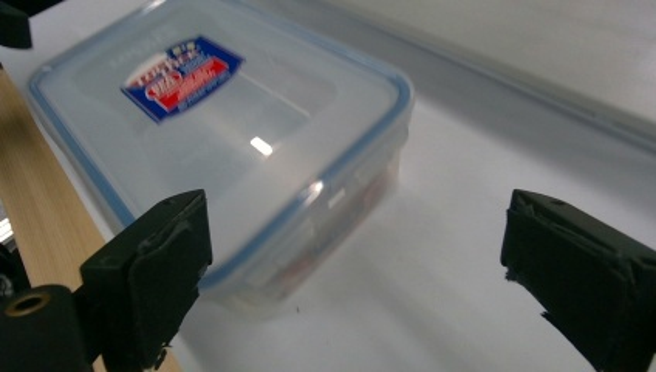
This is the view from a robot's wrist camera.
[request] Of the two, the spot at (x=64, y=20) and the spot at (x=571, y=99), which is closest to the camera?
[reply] Going with the spot at (x=571, y=99).
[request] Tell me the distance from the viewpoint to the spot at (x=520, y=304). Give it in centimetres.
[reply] Estimated at 14.9 centimetres.
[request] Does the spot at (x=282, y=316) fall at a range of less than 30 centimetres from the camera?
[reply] yep
